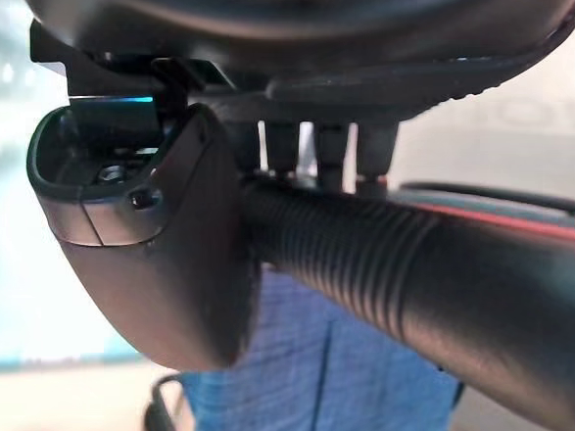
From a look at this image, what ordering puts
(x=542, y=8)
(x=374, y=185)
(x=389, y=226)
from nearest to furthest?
(x=542, y=8) < (x=389, y=226) < (x=374, y=185)

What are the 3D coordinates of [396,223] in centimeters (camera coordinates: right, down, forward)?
(2.4, 0.2, 6.6)

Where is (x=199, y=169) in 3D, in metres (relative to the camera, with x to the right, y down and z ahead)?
(-0.019, -0.010, 0.065)

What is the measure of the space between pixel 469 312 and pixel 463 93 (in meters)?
0.043

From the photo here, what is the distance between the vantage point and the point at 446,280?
2.17 inches

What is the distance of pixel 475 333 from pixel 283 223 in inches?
1.96

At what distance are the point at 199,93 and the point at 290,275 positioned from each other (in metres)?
0.052

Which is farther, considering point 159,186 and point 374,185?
point 374,185

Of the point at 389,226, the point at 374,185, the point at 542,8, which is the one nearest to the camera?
the point at 542,8

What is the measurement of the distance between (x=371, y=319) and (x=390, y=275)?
0.012 meters

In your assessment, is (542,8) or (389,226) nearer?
(542,8)

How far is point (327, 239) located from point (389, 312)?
2.2 centimetres

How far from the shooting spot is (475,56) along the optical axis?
5.0cm

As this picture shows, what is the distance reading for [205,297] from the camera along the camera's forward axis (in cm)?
7.5

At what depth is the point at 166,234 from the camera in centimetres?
6.1

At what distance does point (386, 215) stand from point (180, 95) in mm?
51

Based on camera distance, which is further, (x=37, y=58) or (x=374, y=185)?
(x=374, y=185)

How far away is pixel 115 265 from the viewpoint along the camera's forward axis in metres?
0.063

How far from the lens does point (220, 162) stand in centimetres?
7.1

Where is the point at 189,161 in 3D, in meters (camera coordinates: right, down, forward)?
(-0.021, -0.011, 0.063)

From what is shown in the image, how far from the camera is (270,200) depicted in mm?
90

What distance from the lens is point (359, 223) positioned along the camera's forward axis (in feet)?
0.229

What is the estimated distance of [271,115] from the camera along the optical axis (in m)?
0.074
